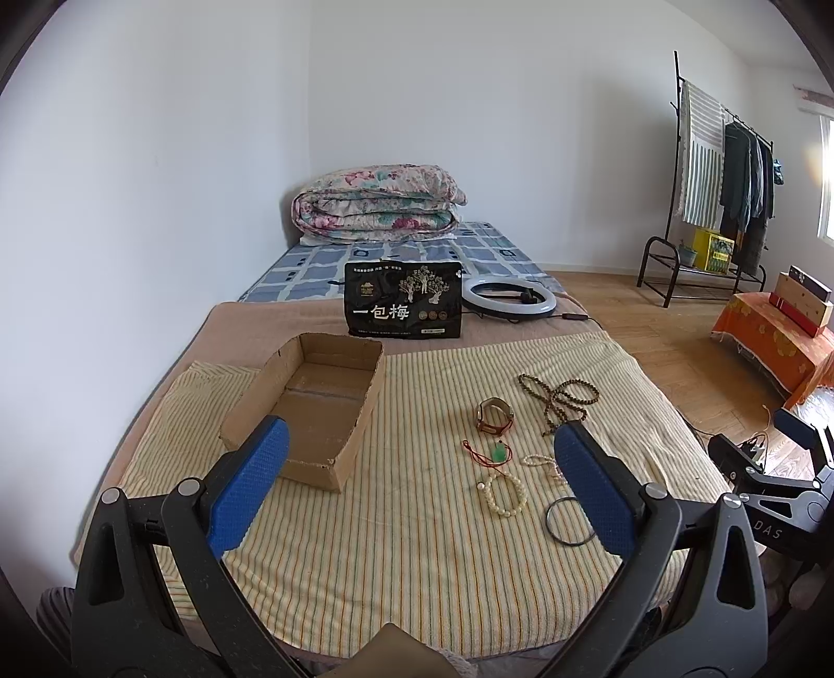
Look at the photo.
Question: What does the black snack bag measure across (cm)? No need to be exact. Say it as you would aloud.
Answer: Fifteen centimetres.

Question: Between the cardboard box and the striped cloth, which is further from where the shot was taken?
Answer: The cardboard box.

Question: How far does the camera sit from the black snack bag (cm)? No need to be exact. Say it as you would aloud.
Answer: Sixty-four centimetres.

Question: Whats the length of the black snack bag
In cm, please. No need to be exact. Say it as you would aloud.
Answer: Twenty-four centimetres.

